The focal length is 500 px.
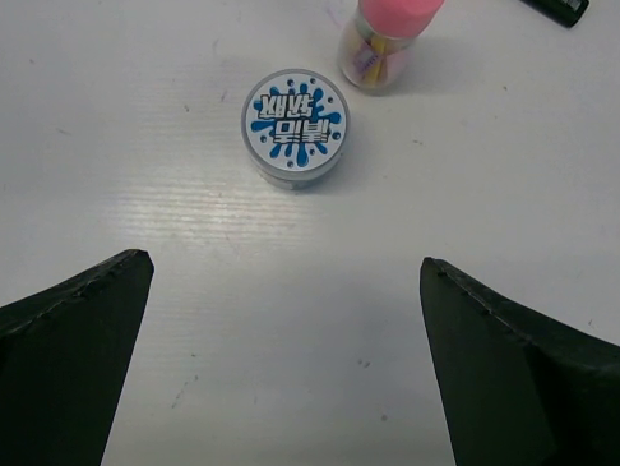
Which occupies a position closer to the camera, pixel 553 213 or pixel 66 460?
pixel 66 460

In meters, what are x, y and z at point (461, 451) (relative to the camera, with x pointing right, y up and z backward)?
(0.033, -0.048, -0.113)

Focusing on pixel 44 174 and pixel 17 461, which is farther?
pixel 44 174

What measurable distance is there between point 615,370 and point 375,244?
0.29 m

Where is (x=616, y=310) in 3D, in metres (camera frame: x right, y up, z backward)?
(0.219, -0.055, -0.361)

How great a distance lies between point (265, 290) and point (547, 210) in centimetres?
21.0

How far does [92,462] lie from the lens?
116 millimetres

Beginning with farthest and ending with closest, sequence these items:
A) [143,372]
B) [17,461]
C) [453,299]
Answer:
[143,372] > [453,299] > [17,461]

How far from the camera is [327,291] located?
1.156 ft

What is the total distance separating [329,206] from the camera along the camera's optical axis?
35.4 cm

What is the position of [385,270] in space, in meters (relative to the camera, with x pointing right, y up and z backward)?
(0.053, -0.026, -0.355)

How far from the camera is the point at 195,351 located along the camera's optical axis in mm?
347

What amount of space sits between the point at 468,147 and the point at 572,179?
7.9 cm

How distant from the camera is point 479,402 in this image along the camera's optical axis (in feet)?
0.33

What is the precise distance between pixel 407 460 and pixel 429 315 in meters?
0.25

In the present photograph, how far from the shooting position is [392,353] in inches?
13.91

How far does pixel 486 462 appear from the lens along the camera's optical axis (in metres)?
0.10

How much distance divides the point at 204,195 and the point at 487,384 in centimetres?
28.1

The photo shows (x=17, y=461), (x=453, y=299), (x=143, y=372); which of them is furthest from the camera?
(x=143, y=372)

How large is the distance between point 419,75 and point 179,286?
228 millimetres

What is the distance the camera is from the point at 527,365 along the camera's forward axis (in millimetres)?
79

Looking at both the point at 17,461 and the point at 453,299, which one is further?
the point at 453,299

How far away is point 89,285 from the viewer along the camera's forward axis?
0.369 feet
